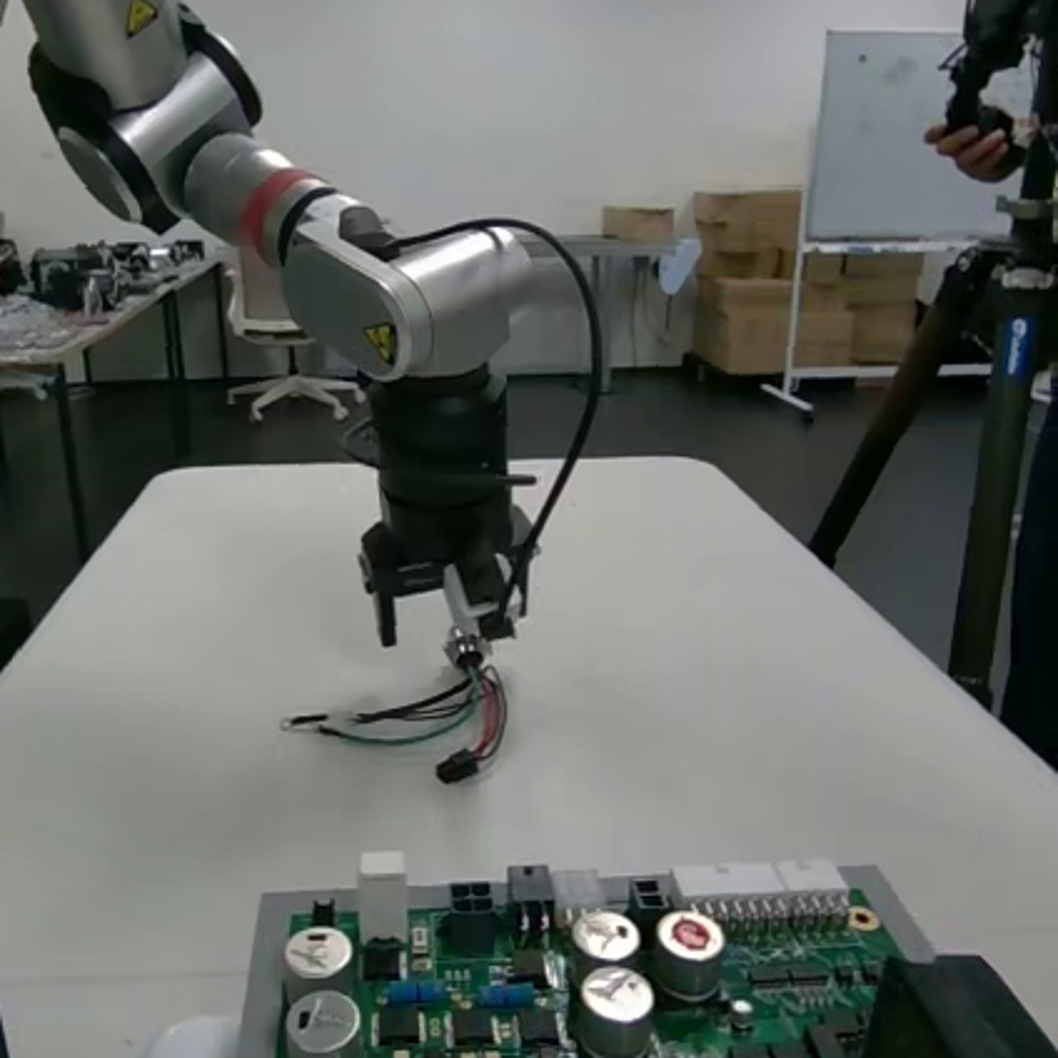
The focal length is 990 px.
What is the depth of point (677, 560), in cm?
96.3
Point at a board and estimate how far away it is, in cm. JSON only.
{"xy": [869, 160], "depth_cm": 461.8}
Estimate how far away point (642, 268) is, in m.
5.44
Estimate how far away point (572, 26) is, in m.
5.01
